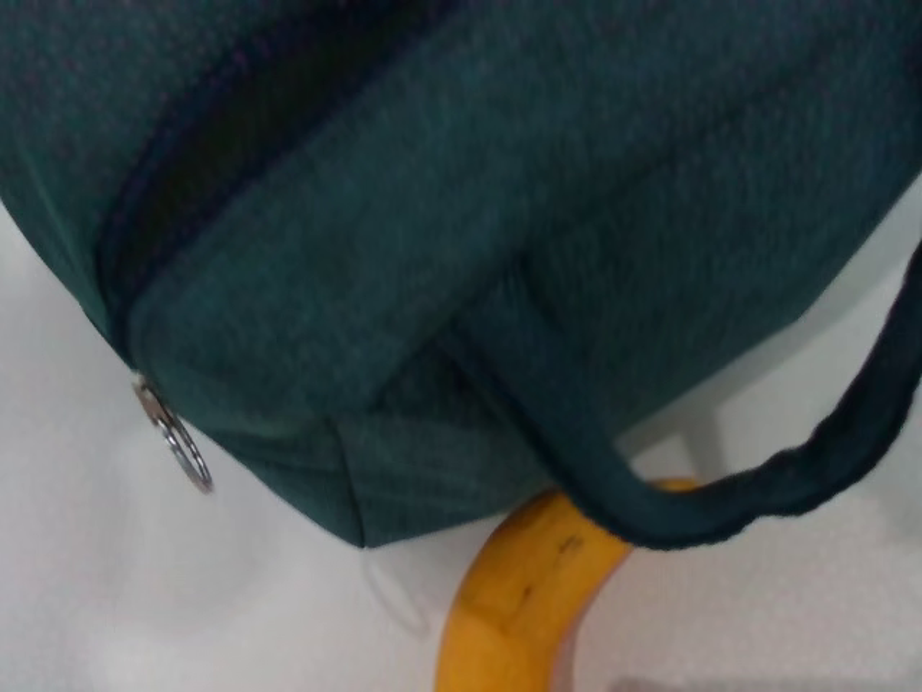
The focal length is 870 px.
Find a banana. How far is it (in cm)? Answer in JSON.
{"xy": [519, 604], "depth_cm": 26.4}
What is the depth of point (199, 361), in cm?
16.6
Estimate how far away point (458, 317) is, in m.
0.169
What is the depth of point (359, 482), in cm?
23.3
